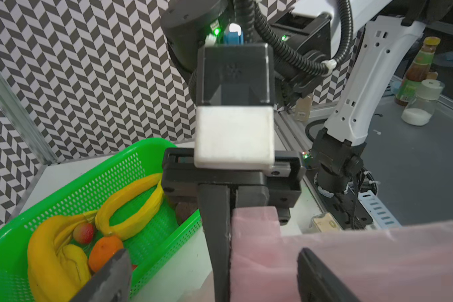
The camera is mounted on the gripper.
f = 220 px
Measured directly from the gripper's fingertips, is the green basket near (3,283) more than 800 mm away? nope
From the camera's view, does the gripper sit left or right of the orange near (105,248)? right
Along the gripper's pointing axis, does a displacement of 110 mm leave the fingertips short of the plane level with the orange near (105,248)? yep
